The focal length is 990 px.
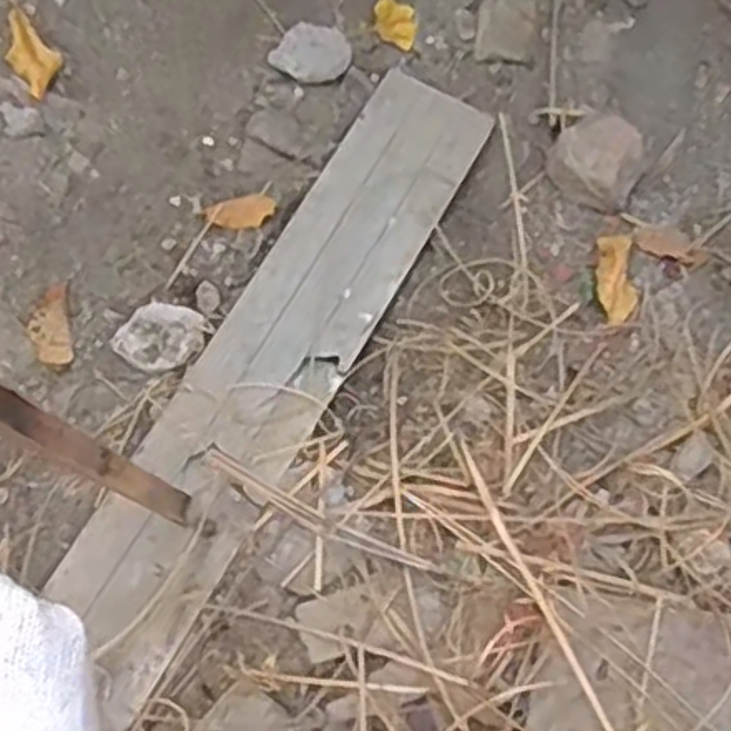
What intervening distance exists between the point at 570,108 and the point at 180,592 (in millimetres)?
539

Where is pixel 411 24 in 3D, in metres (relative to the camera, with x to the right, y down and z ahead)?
(0.041, -0.312, 0.911)

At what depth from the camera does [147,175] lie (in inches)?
33.35

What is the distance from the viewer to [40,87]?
83.9cm

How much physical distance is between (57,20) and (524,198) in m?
0.439

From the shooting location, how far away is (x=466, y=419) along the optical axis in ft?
2.605

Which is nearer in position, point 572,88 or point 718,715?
point 718,715

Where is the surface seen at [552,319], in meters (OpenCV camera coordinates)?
(0.155, -0.038, 0.833)

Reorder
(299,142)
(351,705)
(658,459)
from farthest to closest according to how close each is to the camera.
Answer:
(299,142) → (658,459) → (351,705)

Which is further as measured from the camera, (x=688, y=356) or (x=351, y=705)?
(x=688, y=356)

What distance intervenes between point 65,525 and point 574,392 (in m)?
0.416

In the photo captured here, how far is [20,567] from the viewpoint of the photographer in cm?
74.1

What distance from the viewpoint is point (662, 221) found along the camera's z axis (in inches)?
34.64

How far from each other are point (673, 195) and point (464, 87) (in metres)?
0.209

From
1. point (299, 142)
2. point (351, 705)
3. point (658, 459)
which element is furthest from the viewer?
point (299, 142)

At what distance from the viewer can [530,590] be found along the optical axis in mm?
721

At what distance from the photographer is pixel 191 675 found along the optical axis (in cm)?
72.1

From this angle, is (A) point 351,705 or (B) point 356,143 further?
(B) point 356,143

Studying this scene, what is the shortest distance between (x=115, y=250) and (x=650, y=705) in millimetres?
544

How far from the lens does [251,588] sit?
2.435 feet

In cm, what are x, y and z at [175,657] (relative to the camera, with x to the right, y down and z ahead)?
(-14.1, 21.5, 72.7)

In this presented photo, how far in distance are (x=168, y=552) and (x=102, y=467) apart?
17.6cm

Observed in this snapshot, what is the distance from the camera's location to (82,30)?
86.6cm
